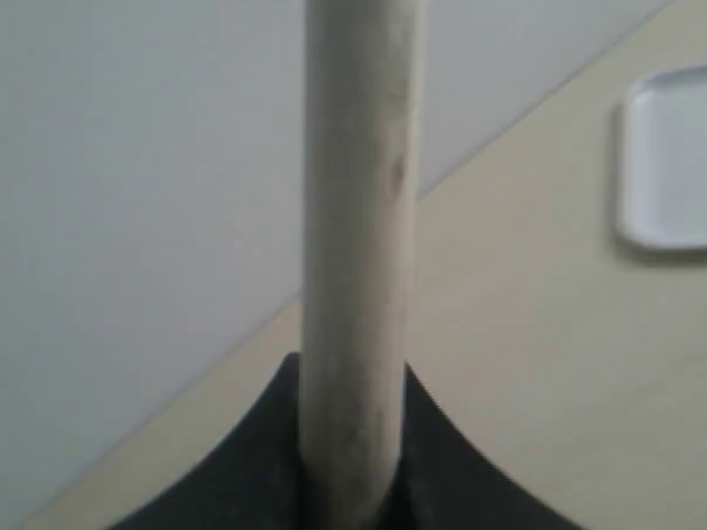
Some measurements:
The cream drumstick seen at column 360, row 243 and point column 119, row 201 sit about 0.431 meters from each other.
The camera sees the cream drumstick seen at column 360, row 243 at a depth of 0.068 meters.
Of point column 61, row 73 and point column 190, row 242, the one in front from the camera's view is point column 61, row 73.
